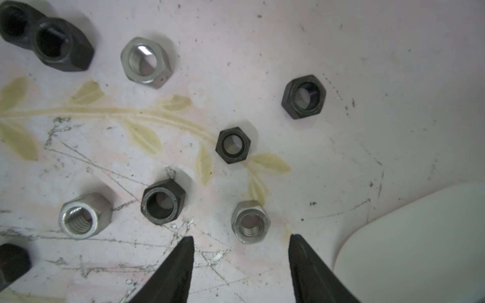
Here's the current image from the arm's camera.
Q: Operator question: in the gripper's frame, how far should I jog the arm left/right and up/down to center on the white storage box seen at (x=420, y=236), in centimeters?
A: Go 13.9 centimeters right and 2.7 centimeters down.
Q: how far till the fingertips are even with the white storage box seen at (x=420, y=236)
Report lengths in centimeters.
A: 2.8 centimeters in the pointing direction.
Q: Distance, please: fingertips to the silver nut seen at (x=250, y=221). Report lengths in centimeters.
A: The gap is 2.8 centimeters.
